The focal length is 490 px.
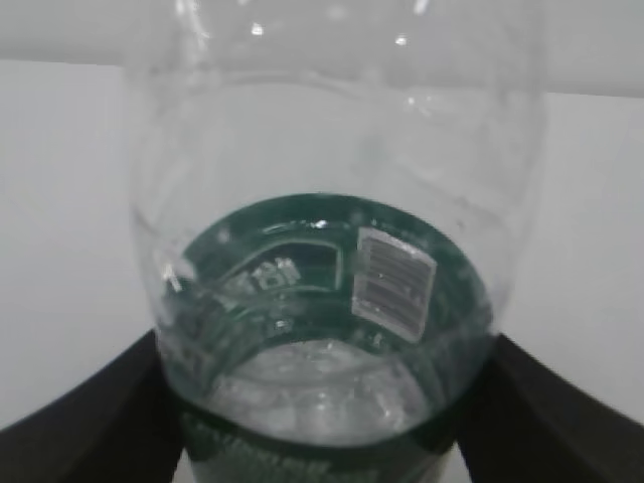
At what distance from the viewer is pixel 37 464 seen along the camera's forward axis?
2.42 inches

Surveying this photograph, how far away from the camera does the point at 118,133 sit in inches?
11.52

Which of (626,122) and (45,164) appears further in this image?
(626,122)

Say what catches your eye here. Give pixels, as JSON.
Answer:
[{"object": "little water", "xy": [322, 404]}, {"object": "bottle", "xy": [322, 181]}]

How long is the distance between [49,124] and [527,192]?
0.905 ft

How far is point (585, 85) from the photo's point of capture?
0.375 metres

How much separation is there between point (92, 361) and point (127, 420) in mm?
106

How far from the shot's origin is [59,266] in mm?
206

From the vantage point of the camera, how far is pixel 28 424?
0.072m

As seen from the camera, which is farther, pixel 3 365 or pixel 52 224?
pixel 52 224

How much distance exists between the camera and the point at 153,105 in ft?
1.072

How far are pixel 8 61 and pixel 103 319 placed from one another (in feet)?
0.920

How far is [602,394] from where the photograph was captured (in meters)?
0.167

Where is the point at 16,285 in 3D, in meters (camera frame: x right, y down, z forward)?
(-0.122, 0.025, 0.197)

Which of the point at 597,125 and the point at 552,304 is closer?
the point at 552,304

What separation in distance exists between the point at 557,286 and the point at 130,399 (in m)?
0.180

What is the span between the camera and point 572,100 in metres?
0.347

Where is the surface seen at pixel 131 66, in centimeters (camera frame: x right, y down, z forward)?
(-13.9, -11.3, 35.9)
